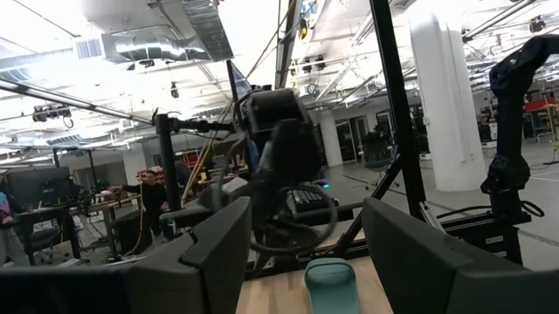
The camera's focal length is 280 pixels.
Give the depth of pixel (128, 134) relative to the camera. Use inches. ~194.8 in.
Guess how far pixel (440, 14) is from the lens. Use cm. ~296.1 cm.
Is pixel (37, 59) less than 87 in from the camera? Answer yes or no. No.
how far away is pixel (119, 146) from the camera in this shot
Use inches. ~193.1 in.
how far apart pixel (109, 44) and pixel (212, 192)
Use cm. ~357.0 cm.
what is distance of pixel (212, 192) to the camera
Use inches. ~16.9 in.
